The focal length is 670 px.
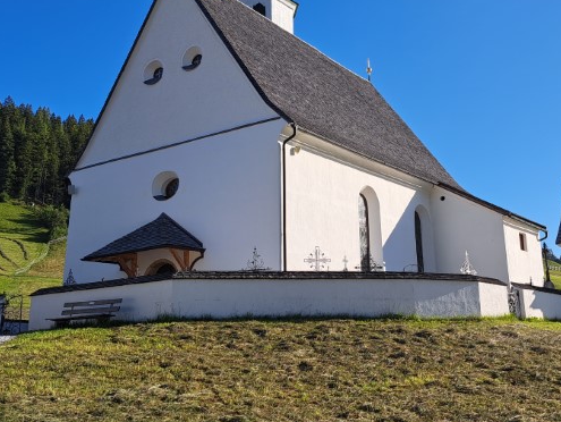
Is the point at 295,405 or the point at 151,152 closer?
the point at 295,405

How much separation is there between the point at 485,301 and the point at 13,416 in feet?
33.7

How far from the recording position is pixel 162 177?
1856 centimetres

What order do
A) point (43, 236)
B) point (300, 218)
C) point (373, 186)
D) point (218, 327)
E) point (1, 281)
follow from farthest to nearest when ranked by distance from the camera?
point (43, 236), point (1, 281), point (373, 186), point (300, 218), point (218, 327)

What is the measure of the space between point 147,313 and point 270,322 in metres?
2.35

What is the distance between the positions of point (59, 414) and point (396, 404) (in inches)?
139

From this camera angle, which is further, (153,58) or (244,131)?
(153,58)

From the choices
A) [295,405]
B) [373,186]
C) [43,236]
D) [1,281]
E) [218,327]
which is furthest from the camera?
[43,236]

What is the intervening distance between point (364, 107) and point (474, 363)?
610 inches

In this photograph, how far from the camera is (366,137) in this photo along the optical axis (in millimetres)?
20564

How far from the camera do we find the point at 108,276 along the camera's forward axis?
18.7 m

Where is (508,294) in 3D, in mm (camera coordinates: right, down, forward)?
(5427, 1993, 15461)

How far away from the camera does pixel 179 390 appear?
7967 millimetres

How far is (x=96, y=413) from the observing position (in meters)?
7.13

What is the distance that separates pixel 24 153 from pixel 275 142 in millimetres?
73192

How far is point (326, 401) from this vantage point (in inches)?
300

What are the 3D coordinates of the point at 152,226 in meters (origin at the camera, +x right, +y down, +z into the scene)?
(-3.20, 0.37, 17.47)

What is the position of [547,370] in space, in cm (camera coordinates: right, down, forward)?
(373, 223, 902)

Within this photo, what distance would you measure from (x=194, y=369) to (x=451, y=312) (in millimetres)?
6806

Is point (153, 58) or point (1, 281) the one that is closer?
point (153, 58)

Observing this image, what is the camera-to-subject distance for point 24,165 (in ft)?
269

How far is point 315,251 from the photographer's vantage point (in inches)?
640

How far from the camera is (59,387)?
812cm
